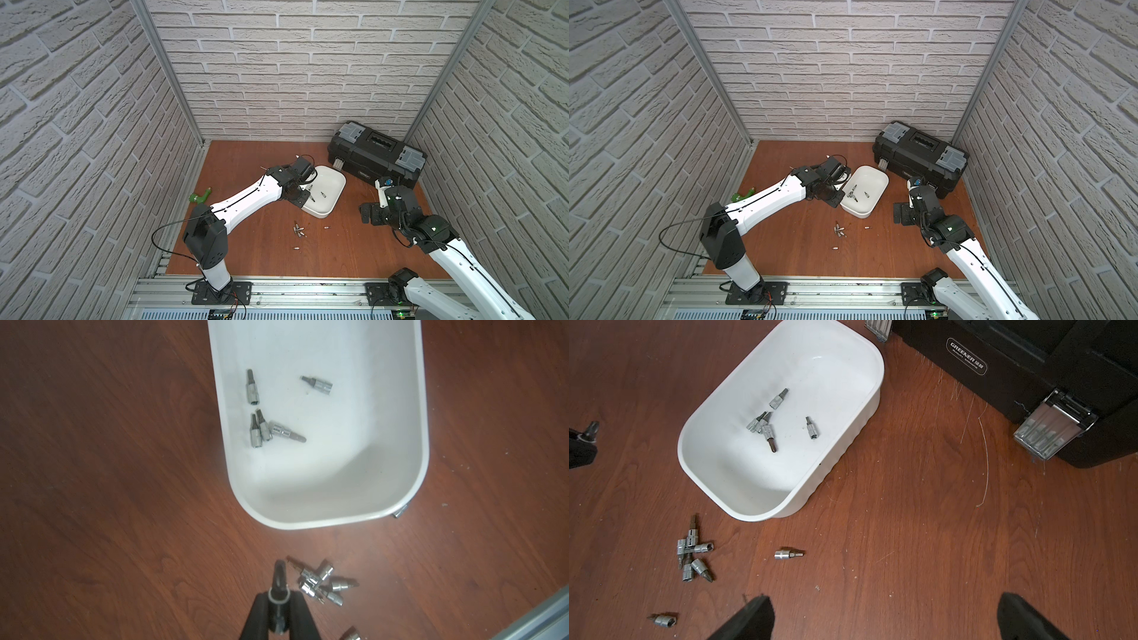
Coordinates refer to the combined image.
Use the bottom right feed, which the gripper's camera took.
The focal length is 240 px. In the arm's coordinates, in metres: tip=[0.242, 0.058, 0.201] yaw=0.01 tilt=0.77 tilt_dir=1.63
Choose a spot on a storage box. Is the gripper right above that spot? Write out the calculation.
Storage box: at (682, 441)
Spot straight below the gripper: (897, 575)
Offset right in the image: about -0.246 m
Offset up in the image: about 0.134 m
Image right, in the arm's axes = (cos(yaw), sin(yaw)) = (cos(0.01), sin(0.01)) = (1.000, 0.010)
Image up, in the arm's axes = (-sin(yaw), cos(yaw)) = (-0.010, 1.000)
Move = offset right * image right + offset up * image up = -0.246 * (1.000, 0.010) + 0.134 * (-0.010, 1.000) = (-0.247, 0.132) m
Goal = tip + move = (0.242, 0.058) + (-0.247, 0.132) = (-0.005, 0.190) m
Distance to move = sqrt((-0.247)^2 + 0.132^2) = 0.280 m
Lined up (within 0.02 m)? 0.280 >= 0.02, so no
